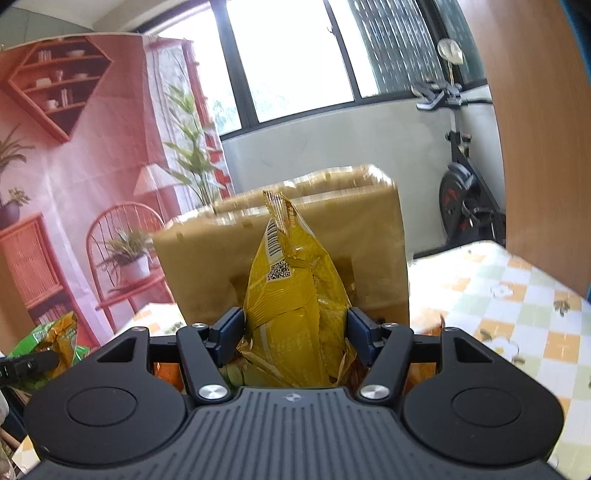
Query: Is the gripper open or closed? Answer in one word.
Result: Open
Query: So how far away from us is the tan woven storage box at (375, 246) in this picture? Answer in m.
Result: 0.286 m.
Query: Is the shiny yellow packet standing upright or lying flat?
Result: Standing upright
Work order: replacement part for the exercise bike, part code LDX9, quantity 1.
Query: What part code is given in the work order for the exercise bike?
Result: Part code LDX9
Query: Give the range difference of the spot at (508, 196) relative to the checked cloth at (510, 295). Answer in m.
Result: 0.135 m.
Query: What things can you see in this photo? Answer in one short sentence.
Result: There is a black gripper, a yellow packet, a gold-brown box, a green packet, a patterned cloth, an exercise bike, a window and a pink printed backdrop.
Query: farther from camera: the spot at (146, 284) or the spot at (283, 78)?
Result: The spot at (283, 78).
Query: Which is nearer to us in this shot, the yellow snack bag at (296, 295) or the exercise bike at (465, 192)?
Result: The yellow snack bag.
